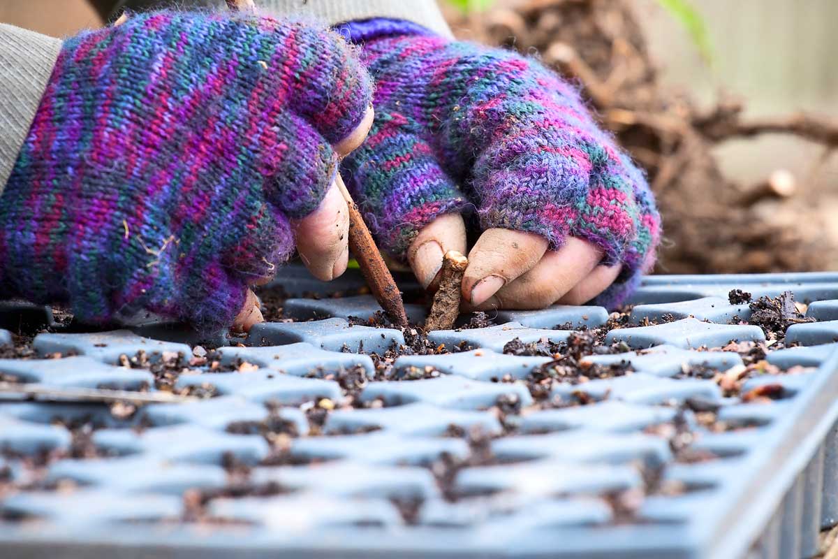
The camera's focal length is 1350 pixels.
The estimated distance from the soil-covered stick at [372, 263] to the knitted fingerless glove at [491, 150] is 5.4cm.
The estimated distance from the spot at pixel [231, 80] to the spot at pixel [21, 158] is 6.5cm.
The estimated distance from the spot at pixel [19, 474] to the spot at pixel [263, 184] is 12.1cm.
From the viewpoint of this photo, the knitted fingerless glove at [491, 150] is 44.3cm away.
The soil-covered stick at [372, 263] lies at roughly 44.8cm from the camera.
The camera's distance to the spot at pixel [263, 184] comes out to 39.8cm.
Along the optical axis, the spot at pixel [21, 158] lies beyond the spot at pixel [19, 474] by 7.9cm.
